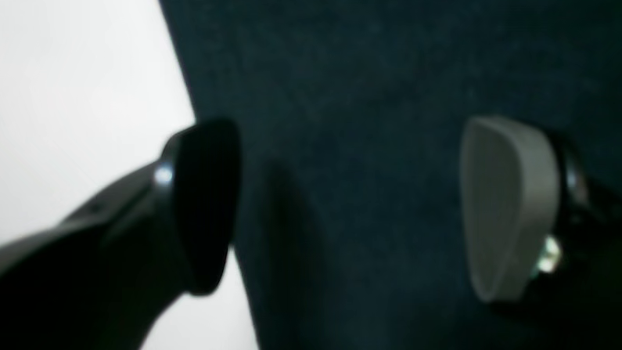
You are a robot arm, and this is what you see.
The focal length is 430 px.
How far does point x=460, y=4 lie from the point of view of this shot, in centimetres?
11.6
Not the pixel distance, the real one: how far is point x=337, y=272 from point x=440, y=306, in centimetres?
3.6
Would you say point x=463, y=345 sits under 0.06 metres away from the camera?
no
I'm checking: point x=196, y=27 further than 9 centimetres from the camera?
yes
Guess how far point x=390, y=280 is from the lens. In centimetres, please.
13.9
